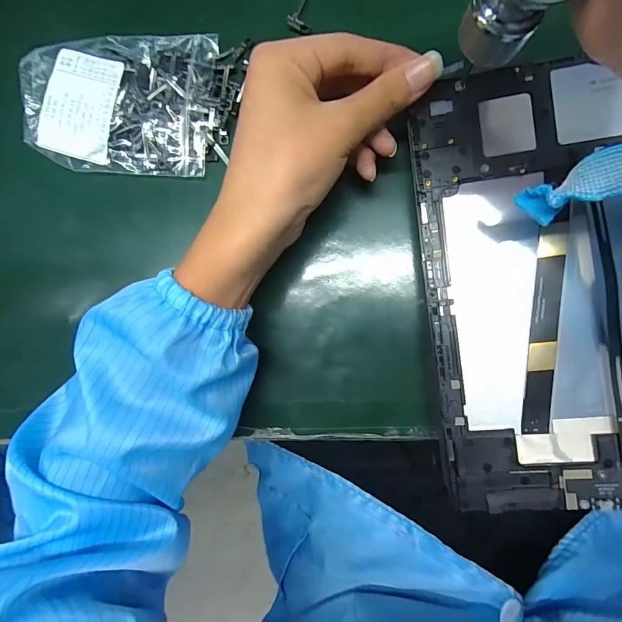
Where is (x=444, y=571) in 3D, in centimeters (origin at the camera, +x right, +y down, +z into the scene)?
(10.4, 20.4, 29.0)

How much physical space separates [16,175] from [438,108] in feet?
1.861

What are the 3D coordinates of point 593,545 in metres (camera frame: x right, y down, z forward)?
(0.242, 0.201, 0.317)

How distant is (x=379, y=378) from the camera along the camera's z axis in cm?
24.2

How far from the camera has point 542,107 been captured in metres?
0.202

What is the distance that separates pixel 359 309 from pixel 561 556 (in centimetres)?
26.4

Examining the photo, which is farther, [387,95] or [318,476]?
[318,476]

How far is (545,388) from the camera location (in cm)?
20.1

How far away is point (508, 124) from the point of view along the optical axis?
20.6 cm

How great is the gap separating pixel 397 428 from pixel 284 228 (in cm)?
14.5

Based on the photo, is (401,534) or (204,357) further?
(401,534)

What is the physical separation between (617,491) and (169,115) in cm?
34.6

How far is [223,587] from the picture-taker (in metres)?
1.072

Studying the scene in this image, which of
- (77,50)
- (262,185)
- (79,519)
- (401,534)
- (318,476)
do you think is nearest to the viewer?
(262,185)

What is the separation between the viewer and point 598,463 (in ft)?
0.636

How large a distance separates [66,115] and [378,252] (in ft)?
0.772

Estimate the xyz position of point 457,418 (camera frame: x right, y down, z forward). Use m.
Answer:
(0.083, 0.061, 0.208)

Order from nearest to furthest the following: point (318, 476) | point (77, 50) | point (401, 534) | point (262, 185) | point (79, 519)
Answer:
point (262, 185) → point (79, 519) → point (77, 50) → point (401, 534) → point (318, 476)

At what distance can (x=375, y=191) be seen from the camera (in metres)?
0.240

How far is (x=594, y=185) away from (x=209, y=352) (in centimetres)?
19.1

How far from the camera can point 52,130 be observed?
10.28 inches

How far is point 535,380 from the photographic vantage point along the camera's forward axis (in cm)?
20.2
